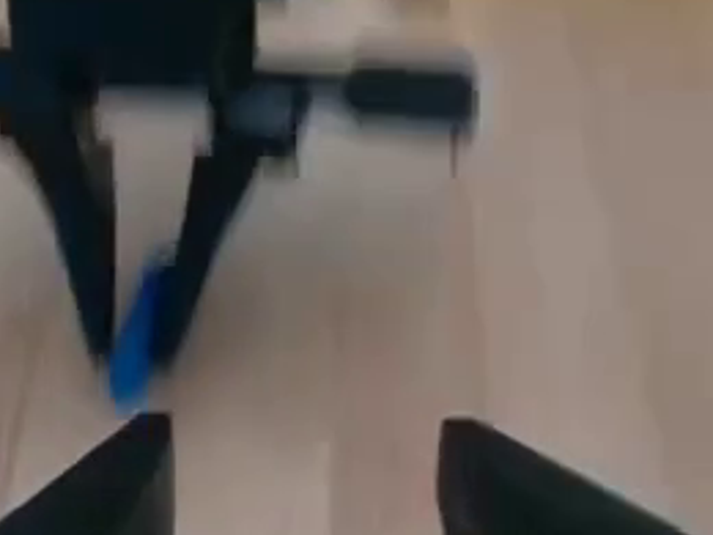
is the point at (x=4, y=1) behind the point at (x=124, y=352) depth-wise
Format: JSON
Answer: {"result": true}
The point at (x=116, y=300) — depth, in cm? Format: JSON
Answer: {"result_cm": 27.8}
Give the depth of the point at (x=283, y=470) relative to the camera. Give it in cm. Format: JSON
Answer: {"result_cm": 24.4}
